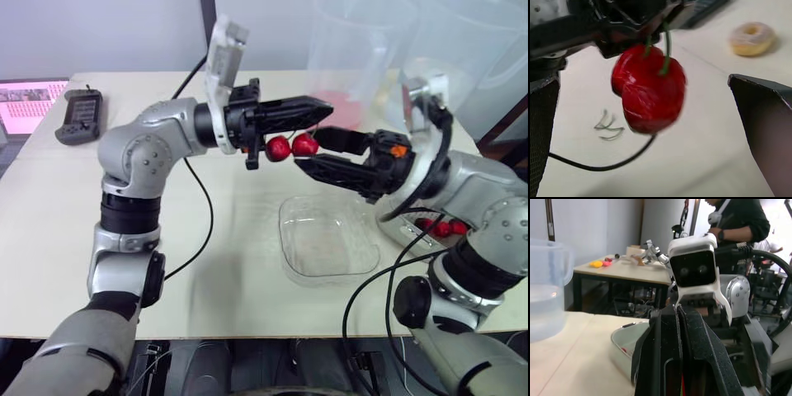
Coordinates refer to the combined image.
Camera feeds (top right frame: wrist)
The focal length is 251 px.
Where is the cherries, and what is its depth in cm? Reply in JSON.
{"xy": [648, 83], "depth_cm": 9.4}
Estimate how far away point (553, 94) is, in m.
0.093
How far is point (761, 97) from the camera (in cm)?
7.9
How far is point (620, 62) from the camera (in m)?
0.108
